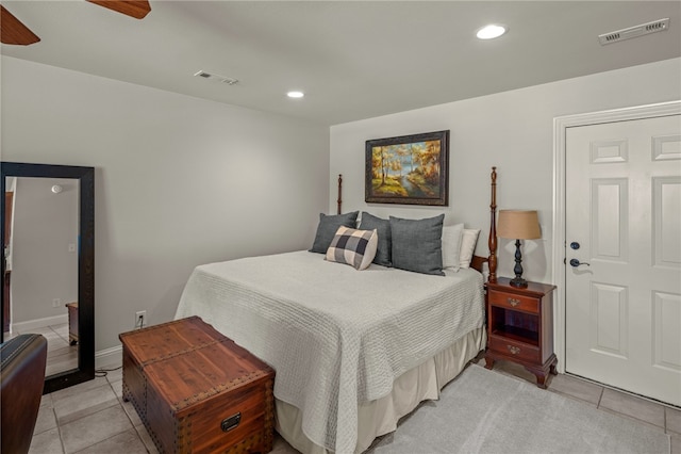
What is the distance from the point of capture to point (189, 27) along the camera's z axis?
6.53ft

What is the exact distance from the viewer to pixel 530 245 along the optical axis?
303 centimetres

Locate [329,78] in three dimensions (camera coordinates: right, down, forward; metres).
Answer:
(-0.09, -1.20, 2.81)

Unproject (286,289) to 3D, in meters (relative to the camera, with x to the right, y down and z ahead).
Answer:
(-0.36, 0.42, 2.36)

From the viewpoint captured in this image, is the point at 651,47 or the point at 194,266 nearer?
the point at 651,47

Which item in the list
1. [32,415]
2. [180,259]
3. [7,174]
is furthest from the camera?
[180,259]

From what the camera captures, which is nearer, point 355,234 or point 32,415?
point 32,415

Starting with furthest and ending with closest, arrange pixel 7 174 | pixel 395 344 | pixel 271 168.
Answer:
pixel 271 168, pixel 7 174, pixel 395 344

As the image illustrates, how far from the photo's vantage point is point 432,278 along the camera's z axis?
110 inches

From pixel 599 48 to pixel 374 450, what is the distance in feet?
9.27

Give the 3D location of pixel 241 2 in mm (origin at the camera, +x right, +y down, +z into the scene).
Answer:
(-498, -1121, 1746)

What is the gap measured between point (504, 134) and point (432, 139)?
2.32 ft

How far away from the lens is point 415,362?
7.09 ft

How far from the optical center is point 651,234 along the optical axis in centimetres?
250

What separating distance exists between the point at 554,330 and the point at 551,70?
207cm

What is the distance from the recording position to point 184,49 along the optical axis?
229cm

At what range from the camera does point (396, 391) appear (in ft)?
6.96

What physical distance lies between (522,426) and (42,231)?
3.62 metres

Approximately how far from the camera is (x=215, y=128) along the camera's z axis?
3549 millimetres

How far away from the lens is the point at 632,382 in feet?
8.56

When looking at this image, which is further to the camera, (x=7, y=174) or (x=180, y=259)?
(x=180, y=259)

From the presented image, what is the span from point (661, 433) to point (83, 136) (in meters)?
4.51

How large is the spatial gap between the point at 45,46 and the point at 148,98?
0.84m
